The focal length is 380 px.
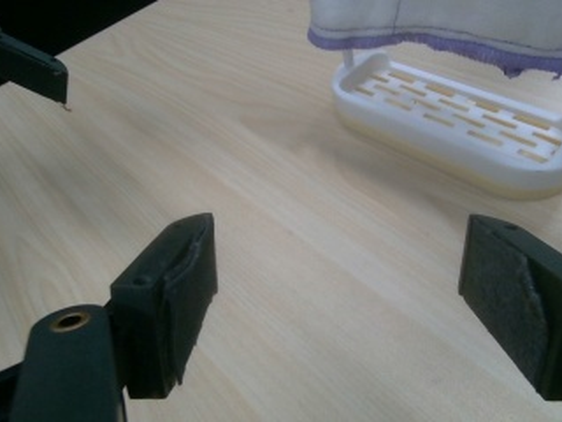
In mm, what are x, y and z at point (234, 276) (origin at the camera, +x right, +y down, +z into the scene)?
(-26, 37, 220)

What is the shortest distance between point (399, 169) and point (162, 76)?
0.823ft

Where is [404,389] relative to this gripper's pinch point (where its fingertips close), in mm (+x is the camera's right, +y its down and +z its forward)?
(39, 72, 53)

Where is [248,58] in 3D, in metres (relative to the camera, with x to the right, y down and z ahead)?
(-0.030, -0.142, 0.359)

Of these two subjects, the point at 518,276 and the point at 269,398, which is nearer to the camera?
the point at 518,276

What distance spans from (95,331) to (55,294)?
210 mm

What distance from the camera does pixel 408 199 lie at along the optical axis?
0.739ft

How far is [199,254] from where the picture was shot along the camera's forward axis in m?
0.084

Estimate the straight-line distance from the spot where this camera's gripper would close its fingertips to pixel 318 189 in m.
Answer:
0.136

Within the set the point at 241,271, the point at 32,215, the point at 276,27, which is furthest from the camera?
the point at 276,27

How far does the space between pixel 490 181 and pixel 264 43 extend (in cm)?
25.7

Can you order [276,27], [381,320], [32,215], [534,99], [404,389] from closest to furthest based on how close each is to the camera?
[404,389]
[381,320]
[534,99]
[32,215]
[276,27]

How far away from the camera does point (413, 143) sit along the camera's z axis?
0.771 feet

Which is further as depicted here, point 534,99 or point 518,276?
point 534,99

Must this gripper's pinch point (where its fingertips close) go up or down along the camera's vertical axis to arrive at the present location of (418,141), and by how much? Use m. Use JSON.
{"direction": "up", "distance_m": 0.049}

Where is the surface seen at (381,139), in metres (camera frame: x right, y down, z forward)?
(0.068, -0.048, 0.254)

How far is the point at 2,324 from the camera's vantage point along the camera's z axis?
23.5cm

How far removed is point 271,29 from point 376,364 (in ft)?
1.102

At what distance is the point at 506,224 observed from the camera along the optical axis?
0.088m

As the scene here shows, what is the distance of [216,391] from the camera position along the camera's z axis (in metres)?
0.183

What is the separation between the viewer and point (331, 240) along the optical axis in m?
0.220

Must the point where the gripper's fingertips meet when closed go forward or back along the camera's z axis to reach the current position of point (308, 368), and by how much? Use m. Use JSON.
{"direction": "forward", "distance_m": 0.068}

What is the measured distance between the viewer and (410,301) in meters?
0.188

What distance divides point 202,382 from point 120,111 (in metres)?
0.258

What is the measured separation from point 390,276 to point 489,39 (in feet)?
0.404

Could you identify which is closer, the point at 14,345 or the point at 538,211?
the point at 538,211

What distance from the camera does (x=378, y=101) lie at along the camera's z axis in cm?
26.7
